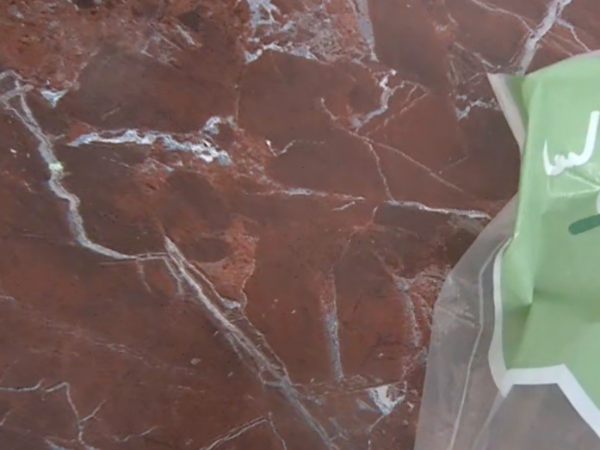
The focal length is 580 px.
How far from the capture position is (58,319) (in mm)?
193

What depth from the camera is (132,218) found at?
8.32 inches

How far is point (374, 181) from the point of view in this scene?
0.759ft

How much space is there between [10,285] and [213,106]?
94 millimetres

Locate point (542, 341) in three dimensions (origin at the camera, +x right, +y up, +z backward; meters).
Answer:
(0.077, -0.035, -0.173)

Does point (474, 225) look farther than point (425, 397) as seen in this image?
Yes

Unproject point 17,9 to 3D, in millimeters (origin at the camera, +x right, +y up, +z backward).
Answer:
(-102, 71, -242)

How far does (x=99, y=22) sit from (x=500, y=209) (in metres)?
0.17

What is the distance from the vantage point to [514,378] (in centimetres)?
17.2

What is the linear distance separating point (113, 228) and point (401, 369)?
110 millimetres

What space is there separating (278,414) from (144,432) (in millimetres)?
42

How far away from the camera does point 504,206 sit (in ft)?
0.77

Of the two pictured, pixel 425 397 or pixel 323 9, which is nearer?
pixel 425 397

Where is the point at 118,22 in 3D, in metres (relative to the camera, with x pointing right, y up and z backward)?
(-0.067, 0.069, -0.247)

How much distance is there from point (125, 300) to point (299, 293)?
2.29 inches

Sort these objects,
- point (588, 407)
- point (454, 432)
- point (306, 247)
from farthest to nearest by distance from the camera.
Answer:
point (306, 247), point (454, 432), point (588, 407)

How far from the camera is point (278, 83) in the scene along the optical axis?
0.24 m

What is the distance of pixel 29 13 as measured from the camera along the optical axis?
0.24m

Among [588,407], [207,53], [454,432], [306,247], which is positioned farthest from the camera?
[207,53]

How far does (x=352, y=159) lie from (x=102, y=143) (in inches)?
3.60

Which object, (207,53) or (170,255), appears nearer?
(170,255)

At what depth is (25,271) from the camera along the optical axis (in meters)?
0.20

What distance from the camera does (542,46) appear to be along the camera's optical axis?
27.6 centimetres
